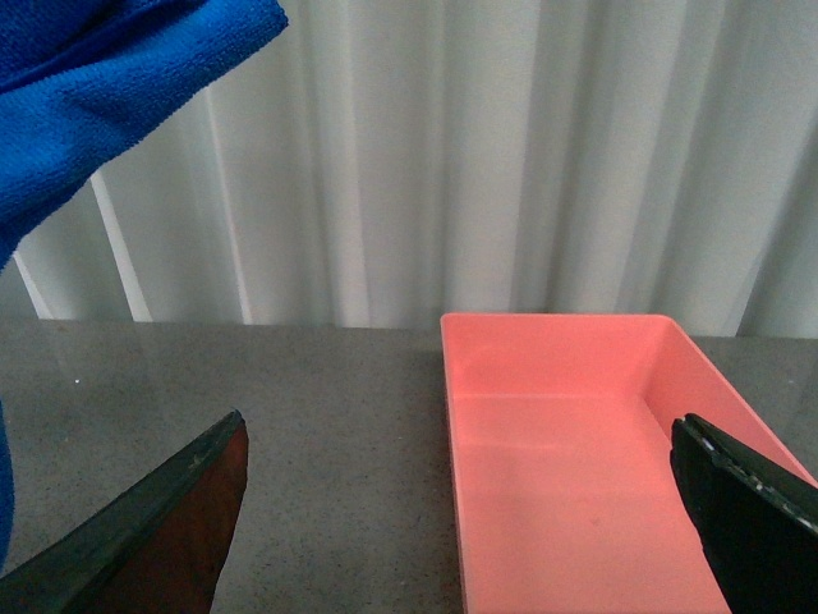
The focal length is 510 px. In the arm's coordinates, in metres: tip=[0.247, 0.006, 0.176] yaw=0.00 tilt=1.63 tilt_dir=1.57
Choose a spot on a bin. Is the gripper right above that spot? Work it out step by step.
Bin: pixel (574, 475)
Where the gripper would land: below the picture
Gap right in the picture: about 0.142 m
Gap up in the picture: about 0.278 m
Picture right, in the arm's axes = (cos(yaw), sin(yaw)) = (cos(0.00), sin(0.00)) = (1.000, 0.000)
Picture up, in the arm's axes = (-sin(yaw), cos(yaw)) = (0.000, 1.000)
Move = gap right * picture right + gap up * picture up = 0.142 * (1.000, 0.000) + 0.278 * (0.000, 1.000) = (0.142, 0.278) m
Goal = tip + move = (0.247, 0.006) + (0.142, 0.278) = (0.389, 0.284) m
Length of the move = sqrt(0.142^2 + 0.278^2) = 0.312 m
Lined up (within 0.02 m)? 0.312 >= 0.02, so no
